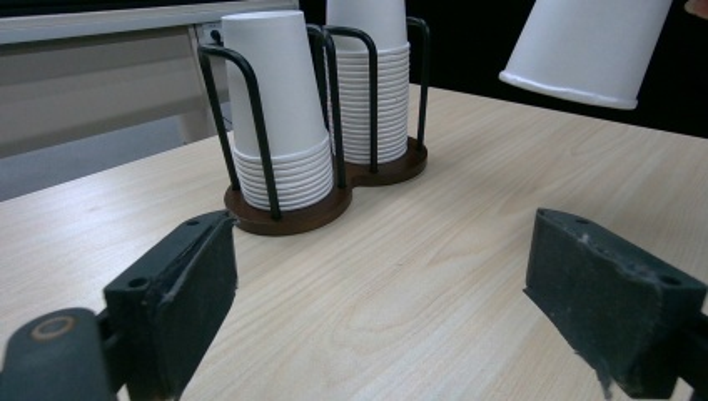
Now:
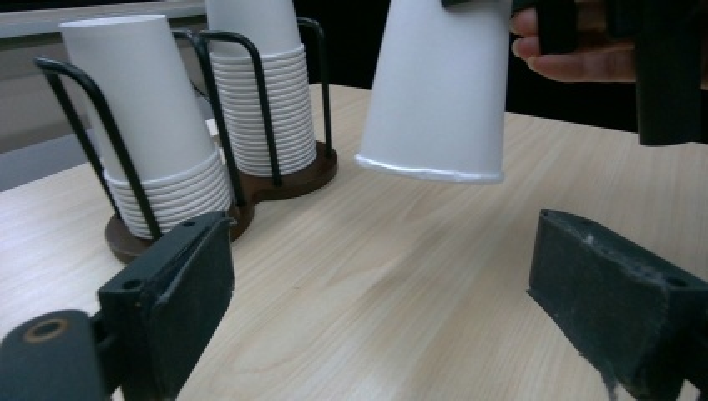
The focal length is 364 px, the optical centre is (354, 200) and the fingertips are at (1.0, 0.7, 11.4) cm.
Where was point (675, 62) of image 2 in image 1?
out of view
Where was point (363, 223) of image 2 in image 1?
[457, 212]
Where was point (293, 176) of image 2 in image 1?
[387, 165]
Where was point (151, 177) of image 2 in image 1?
[279, 153]
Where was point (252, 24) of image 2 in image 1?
[367, 22]
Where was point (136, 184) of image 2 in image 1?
[266, 159]
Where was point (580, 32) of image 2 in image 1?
out of view
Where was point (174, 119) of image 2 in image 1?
[302, 103]
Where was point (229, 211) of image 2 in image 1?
[331, 191]
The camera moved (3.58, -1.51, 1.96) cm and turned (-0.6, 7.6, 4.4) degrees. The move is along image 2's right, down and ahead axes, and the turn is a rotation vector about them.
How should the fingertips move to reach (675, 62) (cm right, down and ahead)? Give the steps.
In image 1: out of view, so can't triangulate
Depth: about 16.2 cm
Right of the camera = (x - centre x) * depth / focal length = (675 - 354) * 16.2 / 364 = 14.3 cm
Down from the camera = (y - centre y) * depth / focal length = (62 - 200) * 16.2 / 364 = -6.1 cm
From the fingertips = (right, down, depth) - fingertips = (14.3, -6.1, 16.2) - (1.0, 0.7, 11.4) = (13.3, -6.8, 4.8) cm
Between the fingers? no
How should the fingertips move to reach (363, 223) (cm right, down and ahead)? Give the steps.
In image 1: (457, 212)
Lens distortion: small
Without the rotation = (457, 212) rotated by (0.6, -7.6, -4.4) degrees = (407, 202)
Shift in x = 407 - 363 = 44 px
Pixels from centre = 407 - 354 = 53 px
Depth = (focal length * move right - pixels from centre * move ahead) / shift = (364 * 3.58 - 53 * 1.96) / 44 = (1303.12 - 103.88) / 44 = 1199.24 / 44 = 27.3 cm
Right of the camera = (x - centre x) * depth / focal length = (363 - 354) * 27.3 / 364 = 0.7 cm
Down from the camera = (y - centre y) * depth / focal length = (223 - 200) * 27.3 / 364 = 1.7 cm
From the fingertips = (right, down, depth) - fingertips = (0.7, 1.7, 27.3) - (1.0, 0.7, 11.4) = (-0.3, 1.0, 15.9) cm
Between the fingers? no
